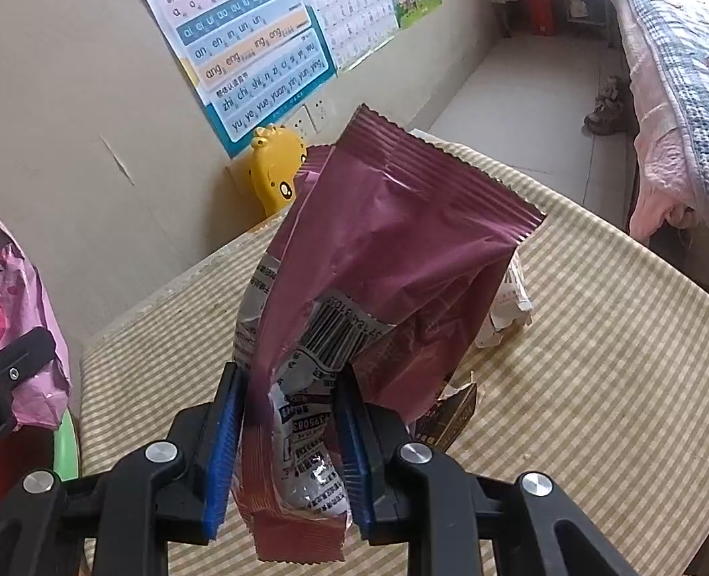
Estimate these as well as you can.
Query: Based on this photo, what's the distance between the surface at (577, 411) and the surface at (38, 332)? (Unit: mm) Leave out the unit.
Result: 338
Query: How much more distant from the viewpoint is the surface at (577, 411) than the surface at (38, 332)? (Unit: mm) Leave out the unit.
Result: 101
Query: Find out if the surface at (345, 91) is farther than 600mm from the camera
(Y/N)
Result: Y
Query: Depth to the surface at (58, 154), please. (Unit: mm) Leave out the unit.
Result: 471
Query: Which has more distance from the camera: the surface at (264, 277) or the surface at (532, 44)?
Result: surface at (532, 44)
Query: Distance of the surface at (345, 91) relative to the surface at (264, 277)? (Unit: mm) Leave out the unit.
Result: 1011
